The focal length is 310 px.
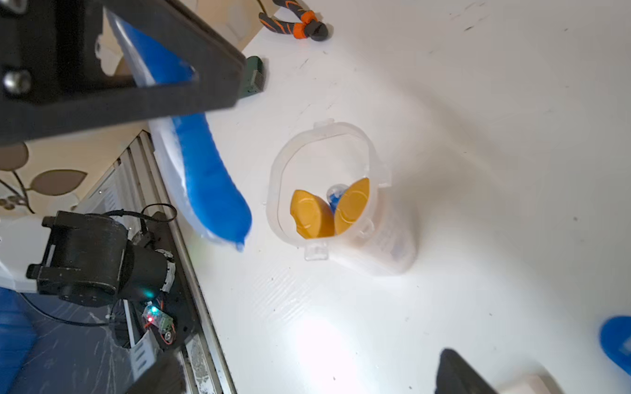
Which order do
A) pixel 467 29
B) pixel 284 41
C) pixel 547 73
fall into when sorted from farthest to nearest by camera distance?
pixel 284 41 > pixel 467 29 > pixel 547 73

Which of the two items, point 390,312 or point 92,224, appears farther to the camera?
point 92,224

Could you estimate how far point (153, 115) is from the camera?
0.116 m

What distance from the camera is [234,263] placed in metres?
0.381

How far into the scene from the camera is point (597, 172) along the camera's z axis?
0.247m

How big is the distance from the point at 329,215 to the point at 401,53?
0.809 ft

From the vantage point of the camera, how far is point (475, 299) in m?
0.256

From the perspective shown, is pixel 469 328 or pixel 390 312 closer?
pixel 469 328

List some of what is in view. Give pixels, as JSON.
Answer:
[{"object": "jar", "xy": [377, 188]}, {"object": "toothbrush", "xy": [207, 169]}]

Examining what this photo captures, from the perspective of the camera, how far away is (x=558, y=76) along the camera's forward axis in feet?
0.929

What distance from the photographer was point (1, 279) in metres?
0.289

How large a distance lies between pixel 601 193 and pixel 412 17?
263mm

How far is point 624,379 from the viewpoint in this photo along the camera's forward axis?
0.206 m

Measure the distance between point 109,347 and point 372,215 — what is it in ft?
1.460

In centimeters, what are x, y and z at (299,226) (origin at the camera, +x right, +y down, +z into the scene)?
(-1.1, 1.9, 21.3)

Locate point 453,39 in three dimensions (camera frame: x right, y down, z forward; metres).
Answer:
(0.150, -0.161, 0.345)

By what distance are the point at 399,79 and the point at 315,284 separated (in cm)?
23.2

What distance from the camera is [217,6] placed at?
21.34 inches
